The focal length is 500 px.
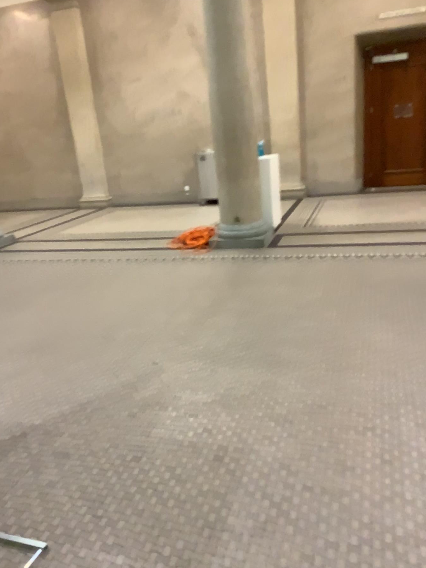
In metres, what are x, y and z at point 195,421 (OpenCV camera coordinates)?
(-0.10, 0.73, 2.66)

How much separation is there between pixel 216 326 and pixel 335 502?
6.53 ft

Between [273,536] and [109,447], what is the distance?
3.20 ft

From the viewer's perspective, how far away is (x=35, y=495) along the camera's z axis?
7.26 ft

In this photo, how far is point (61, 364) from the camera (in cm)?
347

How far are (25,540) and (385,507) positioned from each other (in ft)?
4.67

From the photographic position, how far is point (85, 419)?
2.78m

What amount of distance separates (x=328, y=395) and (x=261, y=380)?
42 centimetres

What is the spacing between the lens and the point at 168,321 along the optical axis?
4061mm

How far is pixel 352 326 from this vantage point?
11.9 ft

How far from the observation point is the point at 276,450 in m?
2.38

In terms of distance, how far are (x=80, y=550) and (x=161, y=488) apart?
420 millimetres

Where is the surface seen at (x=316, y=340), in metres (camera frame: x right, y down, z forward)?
(0.72, 0.39, 3.47)

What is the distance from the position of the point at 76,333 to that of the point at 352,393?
2.22m

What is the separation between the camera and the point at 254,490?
213 centimetres

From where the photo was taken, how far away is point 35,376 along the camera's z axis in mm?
3334

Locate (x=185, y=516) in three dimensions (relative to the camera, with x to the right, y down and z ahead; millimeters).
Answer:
(-111, 943, 2024)

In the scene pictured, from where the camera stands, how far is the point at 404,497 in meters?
2.02
